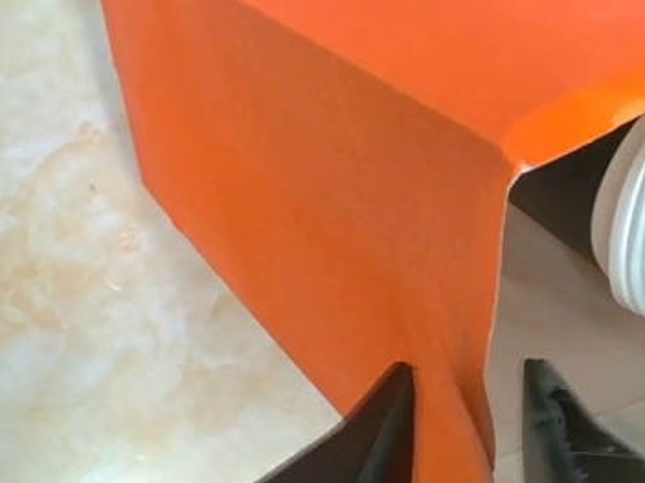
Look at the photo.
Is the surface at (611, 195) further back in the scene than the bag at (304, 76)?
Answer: Yes
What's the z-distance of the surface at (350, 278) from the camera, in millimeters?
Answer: About 177 millimeters
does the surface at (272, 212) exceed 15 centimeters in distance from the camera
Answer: Yes
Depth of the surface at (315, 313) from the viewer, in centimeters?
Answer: About 20.8 centimeters
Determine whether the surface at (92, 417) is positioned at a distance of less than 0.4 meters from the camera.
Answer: Yes
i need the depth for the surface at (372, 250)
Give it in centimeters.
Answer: About 16.0 centimeters
